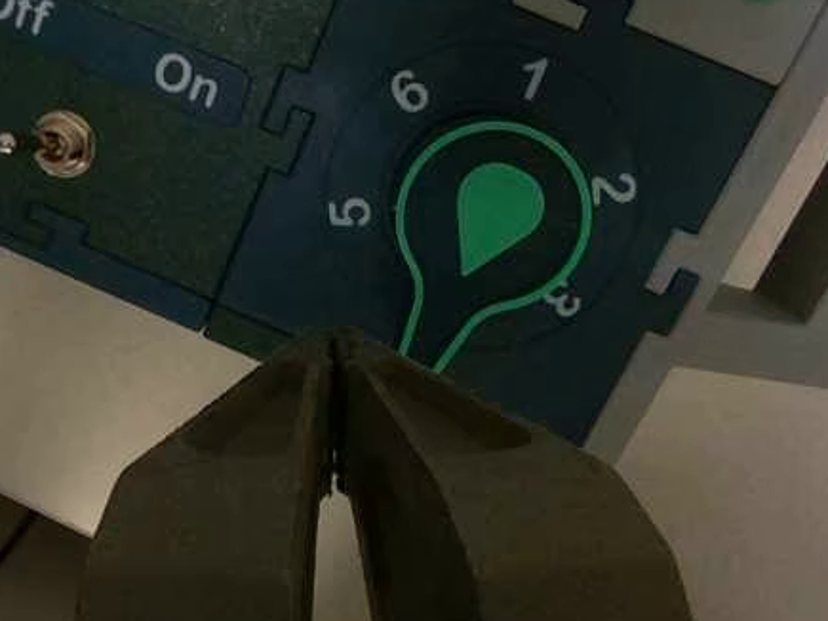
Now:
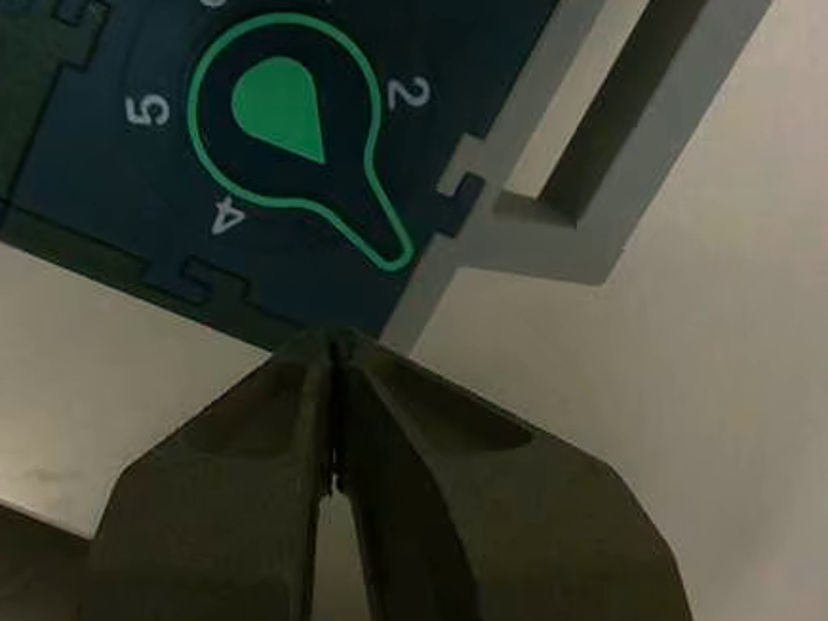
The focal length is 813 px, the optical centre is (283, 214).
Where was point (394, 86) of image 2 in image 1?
[600, 183]
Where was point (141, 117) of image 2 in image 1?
[343, 219]
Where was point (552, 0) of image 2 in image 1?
[770, 89]
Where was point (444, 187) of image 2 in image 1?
[654, 284]
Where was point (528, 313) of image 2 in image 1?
[738, 406]
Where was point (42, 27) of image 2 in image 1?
[250, 137]
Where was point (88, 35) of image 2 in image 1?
[292, 143]
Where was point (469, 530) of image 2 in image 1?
on the gripper
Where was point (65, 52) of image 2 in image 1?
[271, 159]
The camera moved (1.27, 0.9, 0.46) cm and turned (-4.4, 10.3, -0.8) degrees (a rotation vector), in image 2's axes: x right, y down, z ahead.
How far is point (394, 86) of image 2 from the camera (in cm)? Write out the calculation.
Same point in image 1: (600, 183)
Lens distortion: small
Without the rotation = (600, 183) rotated by (4.4, -10.3, 0.8) degrees = (443, 126)
Parallax in x = 443 - 394 = 49 px
Pixels from centre = 443 - 283 = 160 px
Depth = (focal length * move right - pixels from centre * move ahead) / parallax = (813 * 1.27 - 160 * 0.46) / 49 = (1032.51 - 73.6) / 49 = 958.91 / 49 = 19.6 cm
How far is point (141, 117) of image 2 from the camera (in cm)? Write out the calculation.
Same point in image 1: (343, 219)
Lens distortion: small
Without the rotation = (343, 219) rotated by (4.4, -10.3, 0.8) degrees = (197, 156)
Parallax in x = 197 - 141 = 56 px
Pixels from centre = 197 - 283 = -86 px
Depth = (focal length * move right - pixels from centre * move ahead) / parallax = (813 * 1.27 - (-86) * 0.46) / 56 = (1032.51 - (-39.56)) / 56 = 1072.07 / 56 = 19.1 cm
